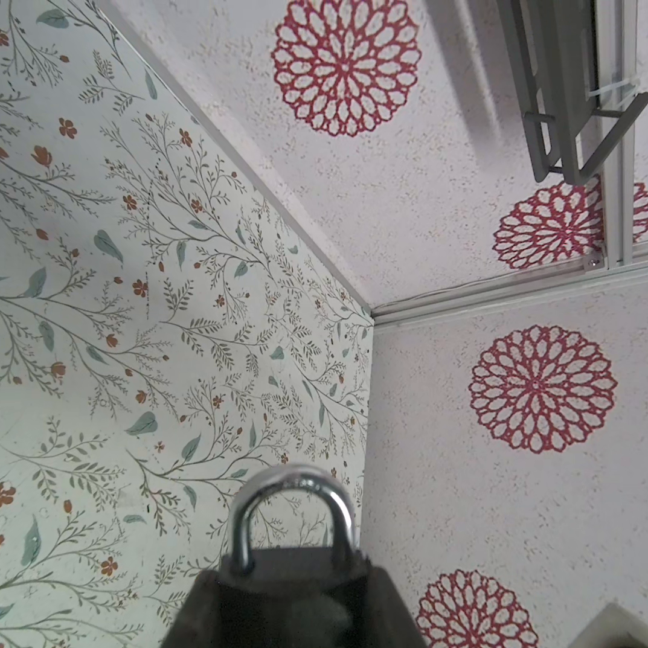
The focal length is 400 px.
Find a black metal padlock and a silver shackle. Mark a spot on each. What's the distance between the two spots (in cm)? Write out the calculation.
Black metal padlock: at (291, 592), depth ~ 7.9 cm
Silver shackle: at (295, 476), depth ~ 8.3 cm
Gap in the image plane ~ 2.0 cm
Depth gap = 8.3 - 7.9 = 0.4 cm
Straight-line distance = sqrt(gap in the image plane**2 + depth gap**2) = sqrt(2.0**2 + 0.4**2) = 2.0 cm
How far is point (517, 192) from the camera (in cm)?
58.6
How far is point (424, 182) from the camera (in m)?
0.596
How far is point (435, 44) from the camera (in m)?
0.442
